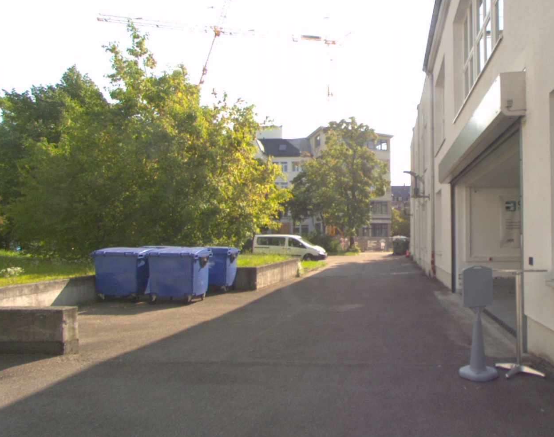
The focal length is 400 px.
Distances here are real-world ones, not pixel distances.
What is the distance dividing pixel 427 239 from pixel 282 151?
6271cm

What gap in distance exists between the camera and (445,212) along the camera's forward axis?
1194 cm

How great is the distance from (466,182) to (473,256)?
222 centimetres

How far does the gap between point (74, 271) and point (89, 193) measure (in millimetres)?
3230

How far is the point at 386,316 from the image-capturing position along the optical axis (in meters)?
8.59

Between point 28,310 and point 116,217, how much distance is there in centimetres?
654

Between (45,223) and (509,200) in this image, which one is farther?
(45,223)

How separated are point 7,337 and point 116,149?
37.8 ft

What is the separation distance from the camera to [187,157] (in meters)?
15.7

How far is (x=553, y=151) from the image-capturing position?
12.6 ft

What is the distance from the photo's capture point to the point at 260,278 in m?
13.0

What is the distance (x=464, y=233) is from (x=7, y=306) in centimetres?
1029

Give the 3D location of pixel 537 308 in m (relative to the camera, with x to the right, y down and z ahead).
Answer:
(3.09, 1.07, 4.14)

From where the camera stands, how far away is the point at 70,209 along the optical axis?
15.5m

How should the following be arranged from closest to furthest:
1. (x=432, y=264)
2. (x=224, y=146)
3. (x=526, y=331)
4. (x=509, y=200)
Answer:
(x=526, y=331) < (x=509, y=200) < (x=432, y=264) < (x=224, y=146)

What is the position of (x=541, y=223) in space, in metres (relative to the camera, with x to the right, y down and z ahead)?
(3.03, 0.03, 4.04)

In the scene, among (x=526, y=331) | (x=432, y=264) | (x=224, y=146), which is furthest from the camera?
(x=224, y=146)

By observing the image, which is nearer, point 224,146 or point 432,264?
point 432,264

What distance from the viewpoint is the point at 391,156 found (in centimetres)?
7324

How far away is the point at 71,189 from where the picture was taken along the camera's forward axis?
1593cm

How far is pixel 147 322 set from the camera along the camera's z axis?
9.09 meters

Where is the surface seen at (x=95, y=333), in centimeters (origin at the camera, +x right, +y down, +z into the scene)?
(-306, 209, 825)
